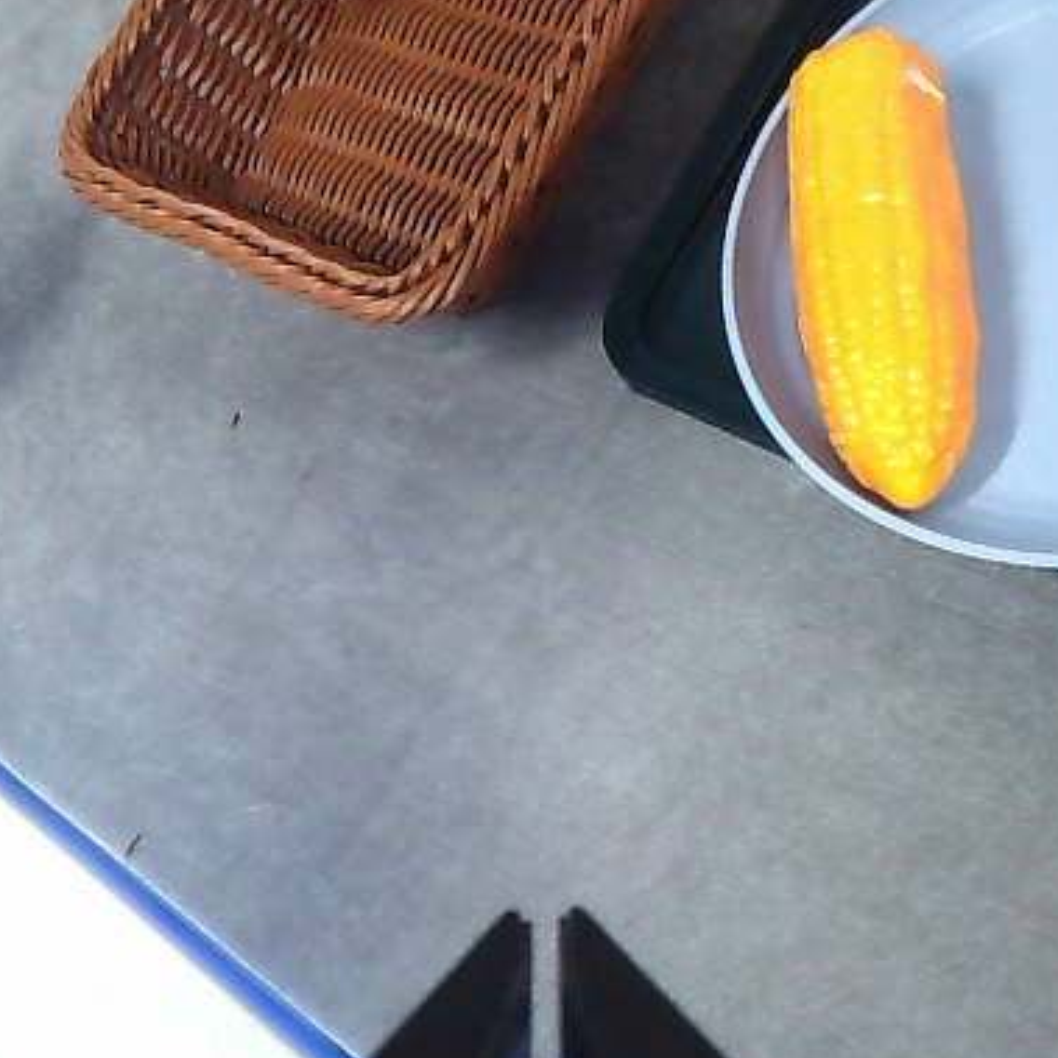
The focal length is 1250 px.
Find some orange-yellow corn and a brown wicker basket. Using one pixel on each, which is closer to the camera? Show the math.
Orange-yellow corn: pixel (880, 227), depth ≈ 33.0 cm
Brown wicker basket: pixel (358, 138), depth ≈ 46.4 cm
Depths: 33.0 < 46.4
Closer to the camera: orange-yellow corn
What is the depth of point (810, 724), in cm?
34.6
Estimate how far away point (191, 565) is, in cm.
44.8
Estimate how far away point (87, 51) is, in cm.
55.8
